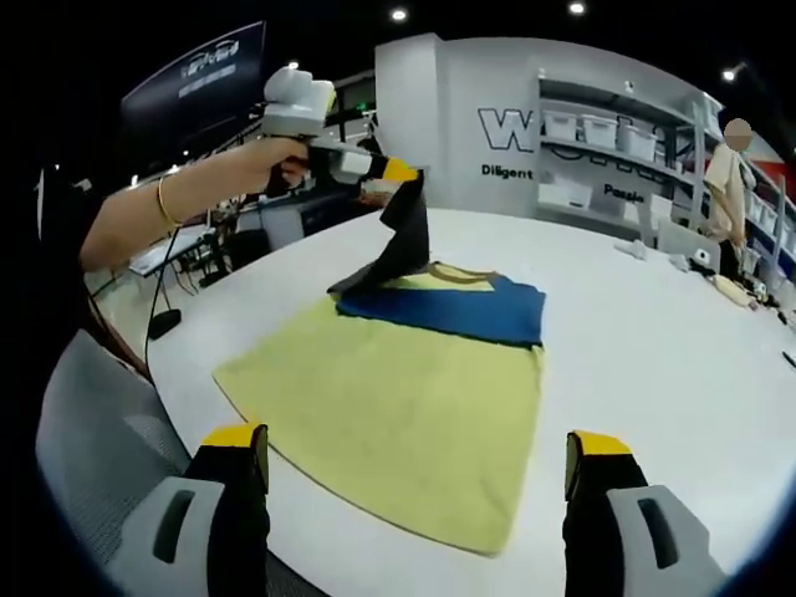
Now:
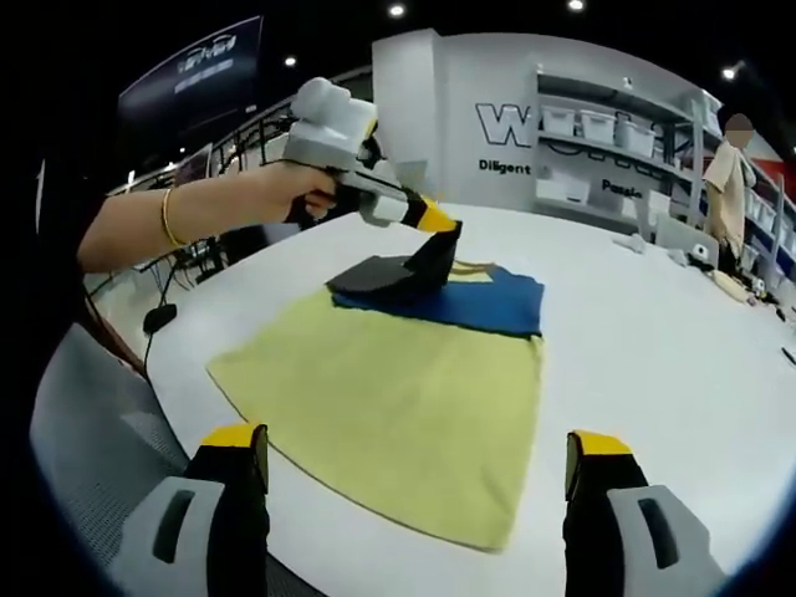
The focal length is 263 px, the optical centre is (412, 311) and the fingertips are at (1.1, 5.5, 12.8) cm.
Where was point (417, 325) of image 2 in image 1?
[419, 334]
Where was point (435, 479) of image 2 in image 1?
[434, 485]
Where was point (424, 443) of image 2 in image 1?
[425, 450]
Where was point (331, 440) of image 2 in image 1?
[334, 447]
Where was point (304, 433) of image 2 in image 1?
[306, 439]
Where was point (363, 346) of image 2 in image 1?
[366, 354]
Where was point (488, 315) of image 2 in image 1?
[489, 324]
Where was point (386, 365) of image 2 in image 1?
[388, 373]
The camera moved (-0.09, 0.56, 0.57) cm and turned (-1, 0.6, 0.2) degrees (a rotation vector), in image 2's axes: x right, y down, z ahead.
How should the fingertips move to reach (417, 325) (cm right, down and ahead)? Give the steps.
Same point in image 1: (419, 334)
Lens distortion: small
With the camera's turn undone = (419, 334) rotated by (1, -0.6, -0.2) degrees = (416, 329)
Parallax in y = 329 − 325 = 4 px, too small to triangulate
Depth by eye ≈ 33.1 cm
Right of the camera = (x − centre x) × depth ÷ focal length = (417 − 412) × 33.1 ÷ 263 = 0.6 cm
Down from the camera = (y − centre y) × depth ÷ focal length = (325 − 311) × 33.1 ÷ 263 = 1.8 cm
From the fingertips = (right, down, depth) − fingertips = (0.6, 1.8, 33.1) − (1.1, 5.5, 12.8) = (-0.5, -3.7, 20.3) cm
Would the fingertips close on that exact spot? no
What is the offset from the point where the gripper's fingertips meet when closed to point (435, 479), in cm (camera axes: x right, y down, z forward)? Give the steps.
Same point in image 1: (434, 485)
Lens distortion: too large to triangulate
Depth by eye ≈ 16.4 cm
Right of the camera ≈ 1.7 cm
Down from the camera ≈ 12.4 cm
From the fingertips = (right, down, depth) − fingertips = (1.7, 12.4, 16.4) − (1.1, 5.5, 12.8) = (0.6, 6.9, 3.6) cm
Would the fingertips close on that exact spot? no
